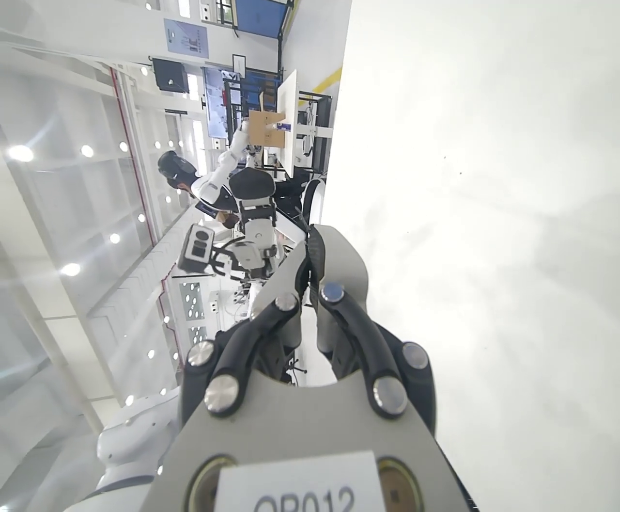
Measured from the camera, point (162,47) is 3.73 metres away.
In camera coordinates, point (132,297) has a depth of 4.35 metres.
From the lens, point (381,151) is about 0.33 metres away.
The vector from point (183,201) to point (381,151) has a length of 6.71 metres.
The range from the camera to point (106,243) is 4.10 metres.
The Euclidean distance from point (69,354) to point (132,297) measures 1.19 metres.
